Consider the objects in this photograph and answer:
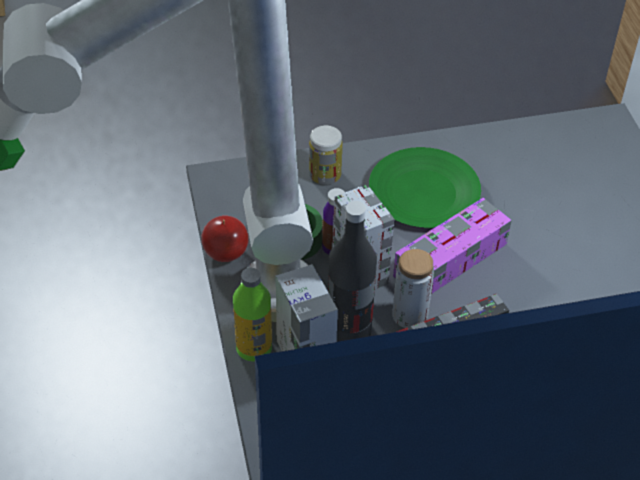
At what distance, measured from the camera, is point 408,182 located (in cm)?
220.8

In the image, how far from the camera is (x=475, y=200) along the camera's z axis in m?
2.158

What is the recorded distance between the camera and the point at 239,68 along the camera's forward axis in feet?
5.308

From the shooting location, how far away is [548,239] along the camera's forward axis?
212.2cm

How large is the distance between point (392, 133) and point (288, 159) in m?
1.950

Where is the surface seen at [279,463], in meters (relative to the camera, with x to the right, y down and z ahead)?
(-0.048, 0.268, 1.393)

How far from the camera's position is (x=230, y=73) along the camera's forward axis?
3846 mm

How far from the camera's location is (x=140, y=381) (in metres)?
3.022

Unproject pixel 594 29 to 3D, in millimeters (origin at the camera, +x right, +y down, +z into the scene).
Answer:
(951, -729, 4032)

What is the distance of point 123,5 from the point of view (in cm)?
146.8

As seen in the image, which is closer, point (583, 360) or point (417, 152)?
point (583, 360)

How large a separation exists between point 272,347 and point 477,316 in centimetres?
34.7

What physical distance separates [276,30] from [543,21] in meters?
2.677

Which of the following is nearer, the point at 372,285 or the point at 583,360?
the point at 583,360

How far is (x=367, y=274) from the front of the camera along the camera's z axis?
1821 millimetres

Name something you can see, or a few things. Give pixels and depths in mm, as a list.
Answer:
- bottle [353,276]: 1814 mm
- jar [325,155]: 2142 mm

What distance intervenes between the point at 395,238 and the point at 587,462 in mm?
668

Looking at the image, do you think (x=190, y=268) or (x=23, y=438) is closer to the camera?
(x=23, y=438)
